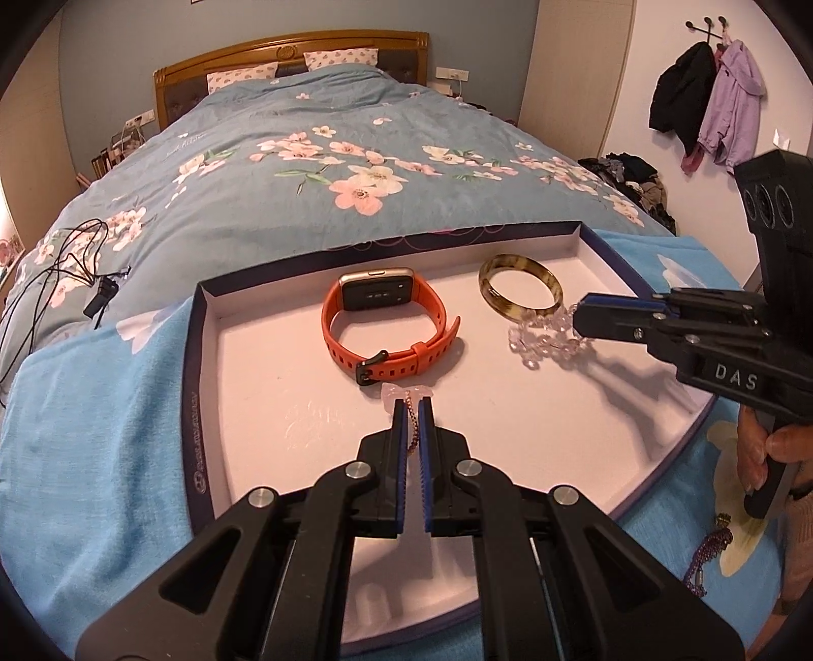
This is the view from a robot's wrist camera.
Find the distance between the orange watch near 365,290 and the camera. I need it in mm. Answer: 172
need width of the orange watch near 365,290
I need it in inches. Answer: 3
